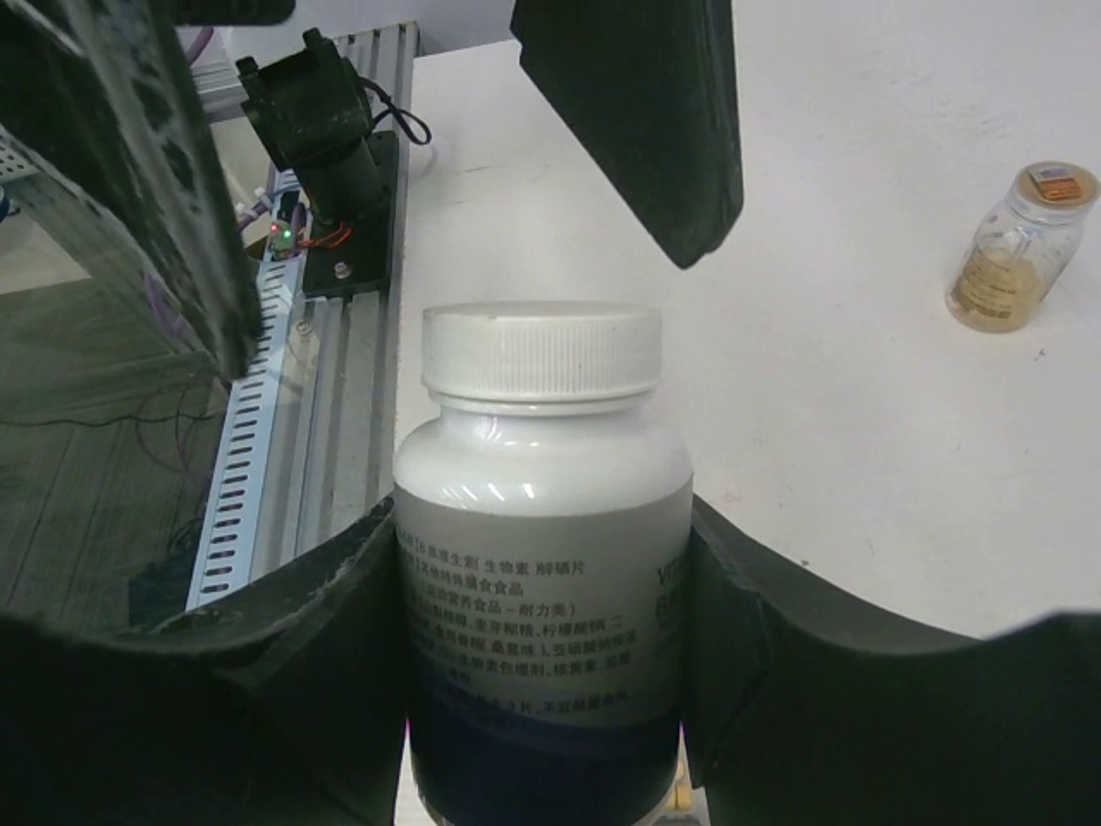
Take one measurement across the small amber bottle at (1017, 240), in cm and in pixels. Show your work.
Physical size ≈ 5.1 cm
Edges: (984, 219), (1062, 270)
Size in pixels = sqrt((1062 - 984)^2 + (270 - 219)^2) = 93 px
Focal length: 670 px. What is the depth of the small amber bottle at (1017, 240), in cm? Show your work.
Depth = focal length * physical size / size in pixels = 670 * 5.1 / 93 = 36.7 cm
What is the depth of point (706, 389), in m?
0.428
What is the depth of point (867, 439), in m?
0.393
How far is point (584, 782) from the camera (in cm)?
10.2
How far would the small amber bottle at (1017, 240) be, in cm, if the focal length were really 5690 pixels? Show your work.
Depth = focal length * physical size / size in pixels = 5690 * 5.1 / 93 = 312.0 cm
